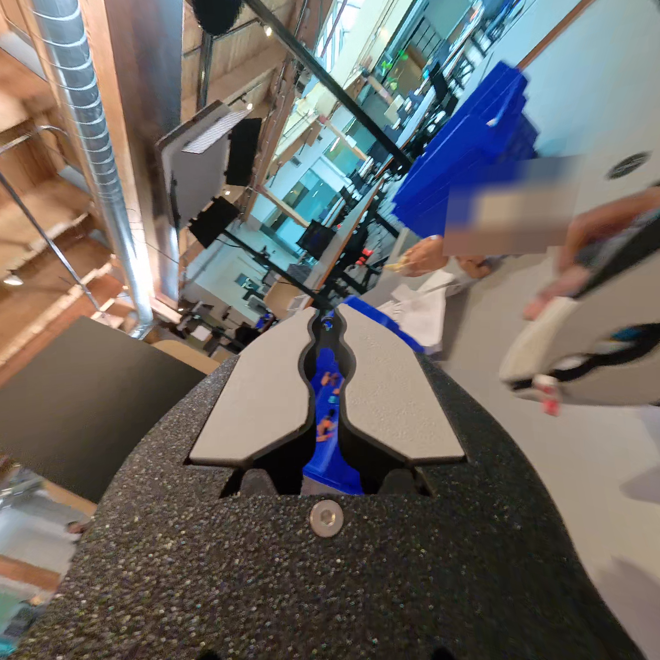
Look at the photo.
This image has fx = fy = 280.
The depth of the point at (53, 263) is 144.9 inches.
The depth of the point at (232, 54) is 165.9 inches.
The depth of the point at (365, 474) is 3.0 inches.
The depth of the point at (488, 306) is 14.5 inches.
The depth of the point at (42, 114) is 97.5 inches.
